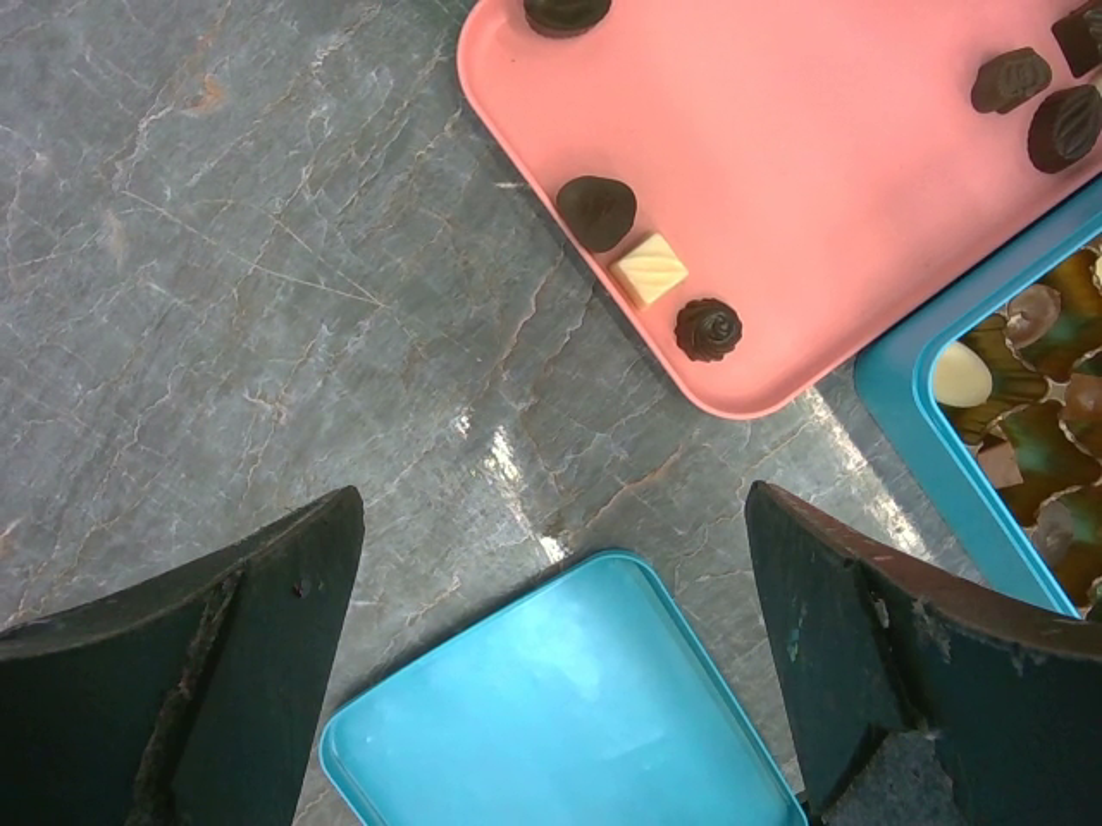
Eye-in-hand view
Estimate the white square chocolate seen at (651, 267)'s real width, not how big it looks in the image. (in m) about 0.027 m
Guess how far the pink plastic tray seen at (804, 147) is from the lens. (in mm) about 303 mm
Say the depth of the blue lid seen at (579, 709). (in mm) about 329 mm
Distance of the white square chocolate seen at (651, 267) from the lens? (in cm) about 29.3 cm
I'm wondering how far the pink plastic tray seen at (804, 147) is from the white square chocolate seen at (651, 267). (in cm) about 9.2 cm
